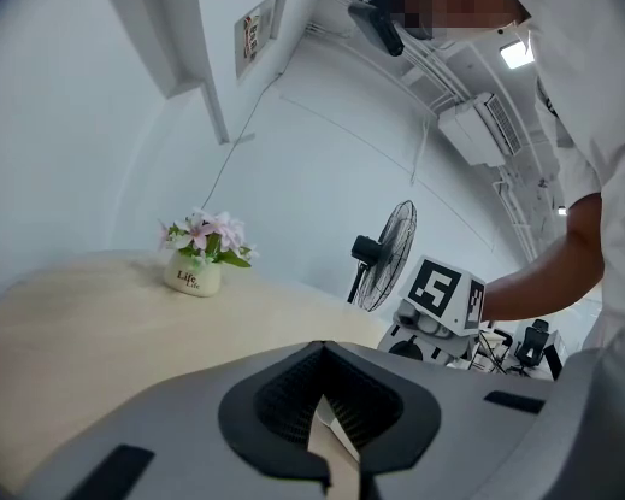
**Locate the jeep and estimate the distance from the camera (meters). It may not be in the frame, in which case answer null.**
null

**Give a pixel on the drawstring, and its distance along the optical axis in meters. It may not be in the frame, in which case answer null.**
null

